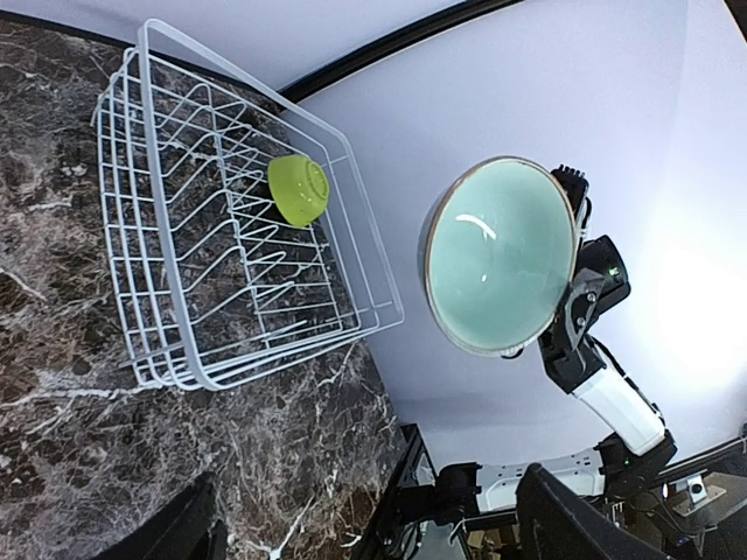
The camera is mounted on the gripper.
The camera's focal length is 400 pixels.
Could you work out how far sideways the hand must move to line up with the pale teal bowl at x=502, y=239, in inches? Roughly is fine.
3 inches right
Robot self-check: advance 12 inches in gripper direction; still short of the pale teal bowl?
No
